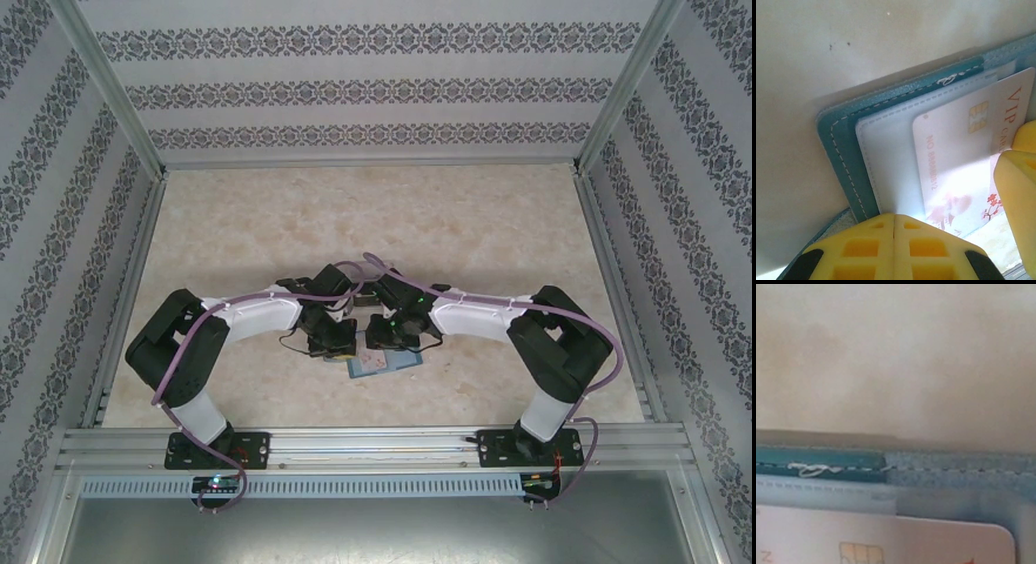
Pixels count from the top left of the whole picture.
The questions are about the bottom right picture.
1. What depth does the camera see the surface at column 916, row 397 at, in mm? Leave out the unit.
89
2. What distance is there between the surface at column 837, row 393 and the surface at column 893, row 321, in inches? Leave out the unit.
0.6
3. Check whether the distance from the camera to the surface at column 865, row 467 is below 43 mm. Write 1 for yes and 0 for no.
0
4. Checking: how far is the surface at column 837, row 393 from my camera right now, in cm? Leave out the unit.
9.6
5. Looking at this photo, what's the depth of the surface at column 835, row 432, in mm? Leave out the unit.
98
